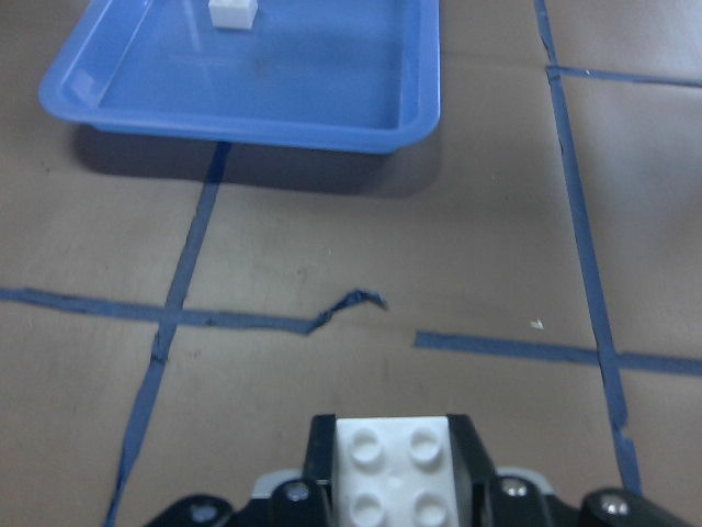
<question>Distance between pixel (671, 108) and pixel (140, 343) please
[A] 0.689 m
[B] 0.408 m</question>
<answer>[B] 0.408 m</answer>
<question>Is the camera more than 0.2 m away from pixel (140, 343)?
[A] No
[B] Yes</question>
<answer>[B] Yes</answer>
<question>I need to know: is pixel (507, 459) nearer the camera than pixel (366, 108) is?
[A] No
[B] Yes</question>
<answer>[B] Yes</answer>
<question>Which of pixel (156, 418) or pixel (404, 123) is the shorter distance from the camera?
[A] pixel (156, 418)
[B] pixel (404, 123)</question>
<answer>[A] pixel (156, 418)</answer>
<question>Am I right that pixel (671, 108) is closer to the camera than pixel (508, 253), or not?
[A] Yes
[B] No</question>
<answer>[B] No</answer>
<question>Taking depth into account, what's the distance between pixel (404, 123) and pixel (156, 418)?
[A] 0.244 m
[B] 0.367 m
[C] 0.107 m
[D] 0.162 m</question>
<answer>[A] 0.244 m</answer>
